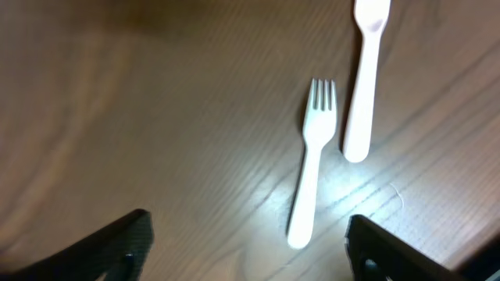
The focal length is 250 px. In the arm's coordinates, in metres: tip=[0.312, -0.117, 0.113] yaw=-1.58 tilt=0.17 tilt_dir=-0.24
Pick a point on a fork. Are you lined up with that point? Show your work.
Fork: pixel (320, 119)
Where the gripper would land: (242, 140)
Error right in the picture ≈ 0.063 m
Error up in the picture ≈ 0.021 m
Picture right, in the arm's axes = (cos(yaw), sin(yaw)) = (cos(-1.58), sin(-1.58)) = (-0.009, -1.000)
Picture up, in the arm's axes = (-sin(yaw), cos(yaw)) = (1.000, -0.009)
Move = error right × picture right + error up × picture up = 0.063 × (-0.009, -1.000) + 0.021 × (1.000, -0.009) = (0.020, -0.063) m
Goal = tip + move = (0.312, -0.117) + (0.020, -0.063) = (0.332, -0.180) m
Distance to move = √(0.020² + (-0.063)²) = 0.066 m
Lined up (within 0.02 m)? 0.066 ≥ 0.02, so no
